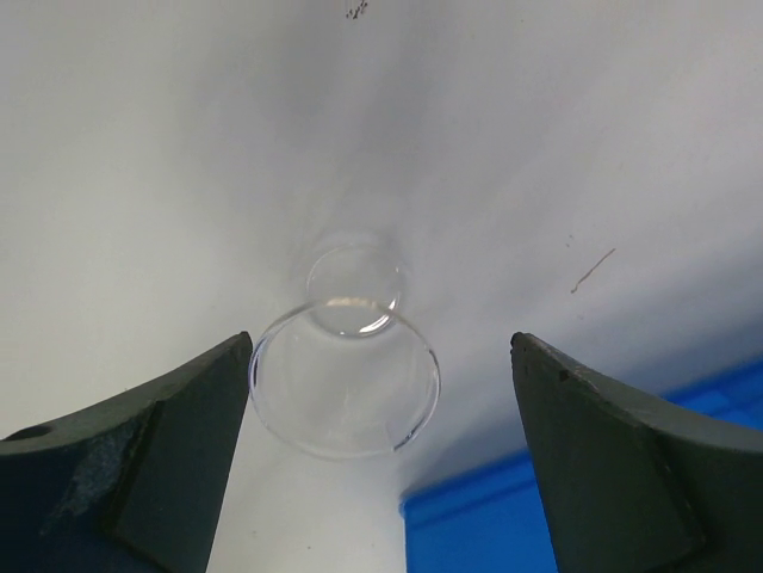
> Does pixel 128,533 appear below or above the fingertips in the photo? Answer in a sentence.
Pixel 128,533 appears below the fingertips in the photo.
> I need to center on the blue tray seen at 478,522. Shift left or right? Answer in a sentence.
I'm going with right.
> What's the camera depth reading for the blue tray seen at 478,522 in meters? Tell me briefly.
0.215 m.
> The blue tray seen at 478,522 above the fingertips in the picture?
No.
